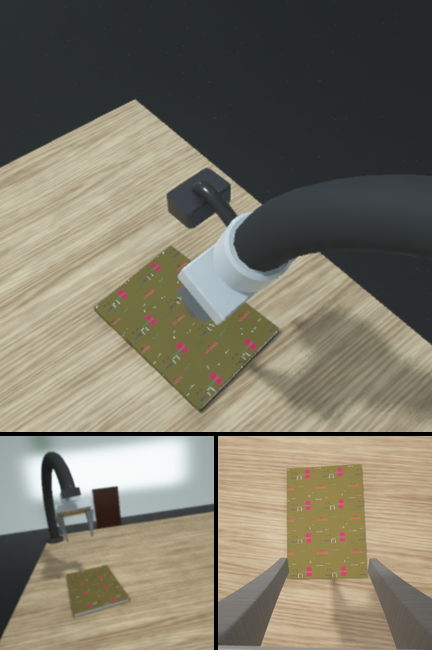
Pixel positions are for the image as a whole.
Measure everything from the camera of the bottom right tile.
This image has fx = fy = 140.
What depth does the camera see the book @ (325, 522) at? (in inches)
Its depth is about 9.8 in.
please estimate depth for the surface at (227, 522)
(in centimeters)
Depth: 27.1 cm.
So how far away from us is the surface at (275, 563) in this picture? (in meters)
Roughly 0.108 m from the viewpoint.
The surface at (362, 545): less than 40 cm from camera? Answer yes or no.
Yes.
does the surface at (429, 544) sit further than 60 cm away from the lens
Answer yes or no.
No.
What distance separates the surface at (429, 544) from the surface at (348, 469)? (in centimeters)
Just about 20.0 cm.
